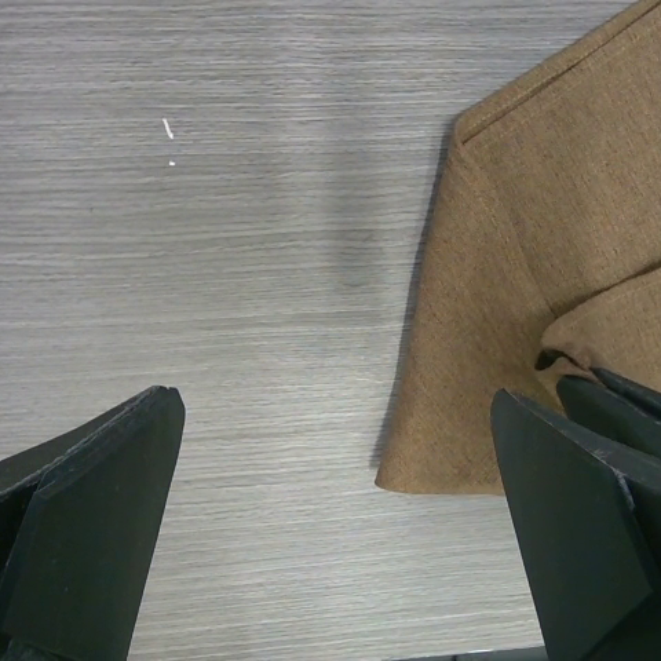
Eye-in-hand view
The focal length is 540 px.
The side of the gripper that the cloth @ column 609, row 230 is on is the right.
